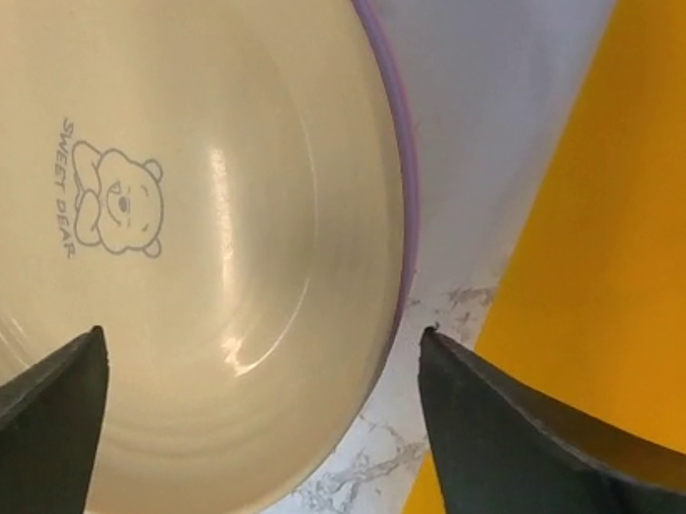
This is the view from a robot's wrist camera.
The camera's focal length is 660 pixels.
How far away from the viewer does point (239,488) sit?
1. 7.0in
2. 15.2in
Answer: 1
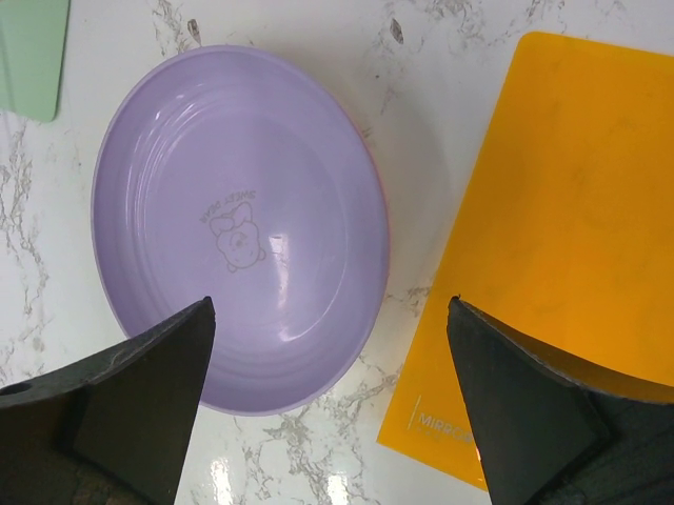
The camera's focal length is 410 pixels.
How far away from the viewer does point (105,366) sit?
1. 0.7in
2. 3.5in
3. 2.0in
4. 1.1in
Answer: 2
